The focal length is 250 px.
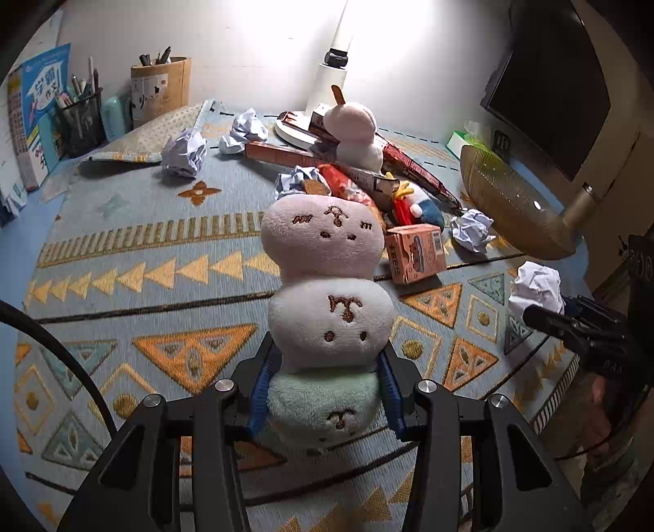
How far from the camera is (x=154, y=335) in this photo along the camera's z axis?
0.133 metres

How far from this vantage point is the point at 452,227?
10.47 inches

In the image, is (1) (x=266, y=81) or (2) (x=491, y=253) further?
(1) (x=266, y=81)

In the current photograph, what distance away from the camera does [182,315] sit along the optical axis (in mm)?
147

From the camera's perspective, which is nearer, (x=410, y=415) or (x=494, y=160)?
(x=410, y=415)

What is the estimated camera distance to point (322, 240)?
9.0 cm

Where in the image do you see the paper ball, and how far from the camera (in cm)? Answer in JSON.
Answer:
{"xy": [536, 287], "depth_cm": 15.1}

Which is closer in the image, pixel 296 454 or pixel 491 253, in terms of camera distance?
pixel 296 454

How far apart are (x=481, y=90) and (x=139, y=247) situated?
2.485 feet

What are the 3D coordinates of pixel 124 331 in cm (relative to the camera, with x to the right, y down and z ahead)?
(-13.4, 3.9, 12.7)

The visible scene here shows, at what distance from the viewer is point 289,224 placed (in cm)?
8.8

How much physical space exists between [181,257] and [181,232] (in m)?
0.028

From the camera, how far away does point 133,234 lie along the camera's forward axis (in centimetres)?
17.2

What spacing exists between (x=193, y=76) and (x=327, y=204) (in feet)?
1.347

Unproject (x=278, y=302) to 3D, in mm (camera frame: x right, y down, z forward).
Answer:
(-16, 11, 88)

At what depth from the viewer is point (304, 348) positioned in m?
0.084

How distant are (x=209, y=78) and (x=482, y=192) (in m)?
0.461

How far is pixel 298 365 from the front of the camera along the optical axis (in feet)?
0.288
